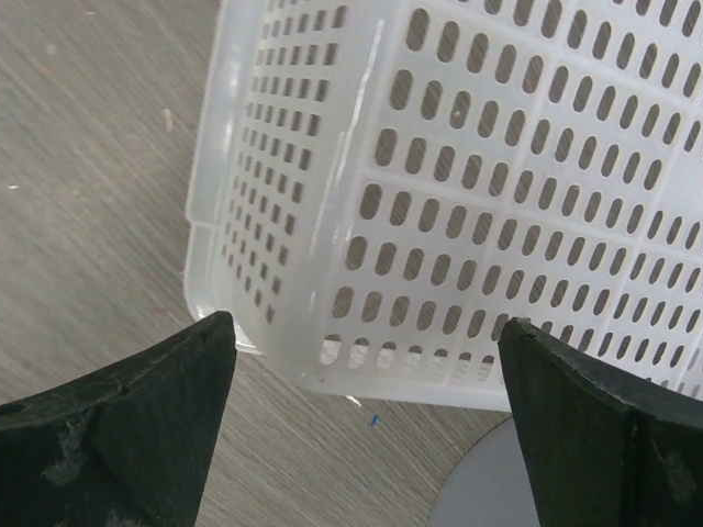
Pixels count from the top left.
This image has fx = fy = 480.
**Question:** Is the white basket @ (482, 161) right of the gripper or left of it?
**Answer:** Right.

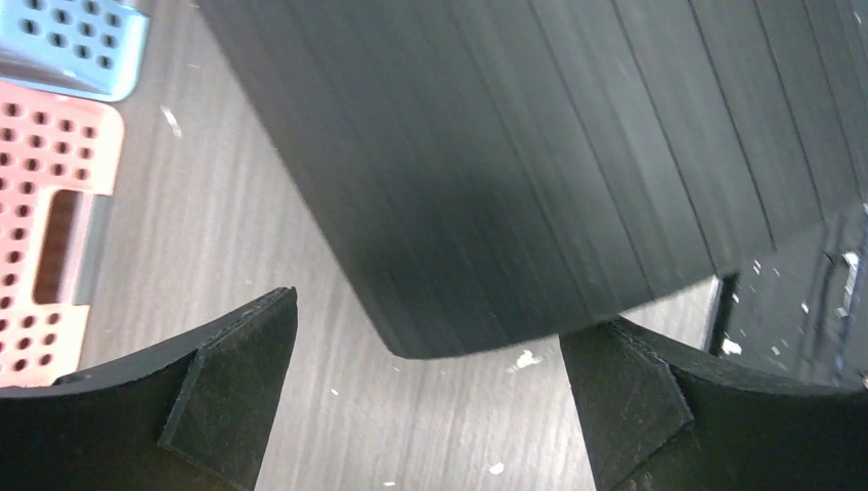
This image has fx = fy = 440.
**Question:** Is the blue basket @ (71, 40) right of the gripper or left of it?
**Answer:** Left.

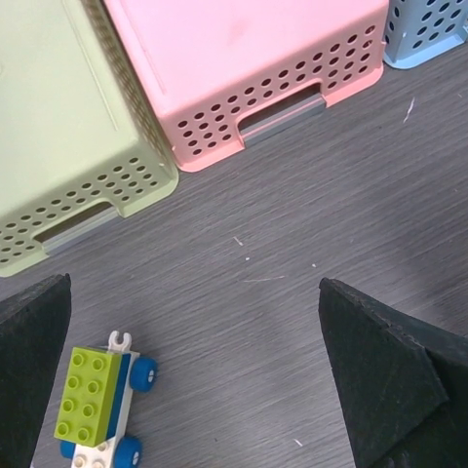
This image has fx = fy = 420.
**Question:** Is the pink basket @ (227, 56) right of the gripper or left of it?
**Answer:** Right.

